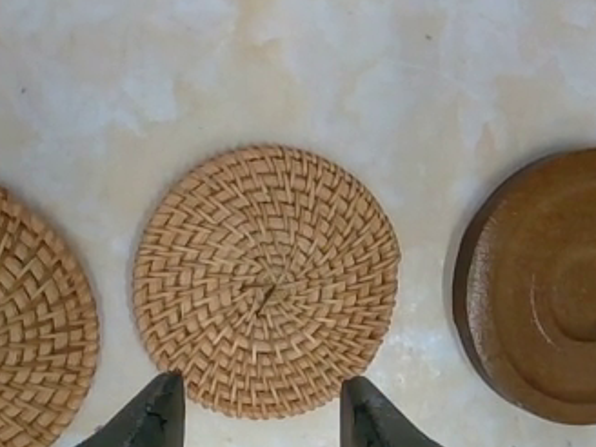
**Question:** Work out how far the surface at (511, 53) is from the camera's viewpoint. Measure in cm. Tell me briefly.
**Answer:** The camera is separated from the surface at (511, 53) by 28.2 cm.

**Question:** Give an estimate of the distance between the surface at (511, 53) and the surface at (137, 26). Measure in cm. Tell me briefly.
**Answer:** The straight-line distance between the surface at (511, 53) and the surface at (137, 26) is 14.0 cm.

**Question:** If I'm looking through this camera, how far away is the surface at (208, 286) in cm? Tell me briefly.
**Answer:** The surface at (208, 286) lies at roughly 25.2 cm from the camera.

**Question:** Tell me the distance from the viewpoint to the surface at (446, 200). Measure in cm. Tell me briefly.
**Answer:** The depth of the surface at (446, 200) is 27.7 cm.

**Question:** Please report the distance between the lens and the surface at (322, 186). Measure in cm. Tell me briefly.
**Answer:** The surface at (322, 186) appears at a camera distance of 26.1 cm.

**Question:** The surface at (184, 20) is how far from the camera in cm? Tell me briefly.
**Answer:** Along the camera's viewing axis, the surface at (184, 20) is 25.3 cm out.

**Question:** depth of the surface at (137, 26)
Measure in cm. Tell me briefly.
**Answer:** The depth of the surface at (137, 26) is 24.9 cm.

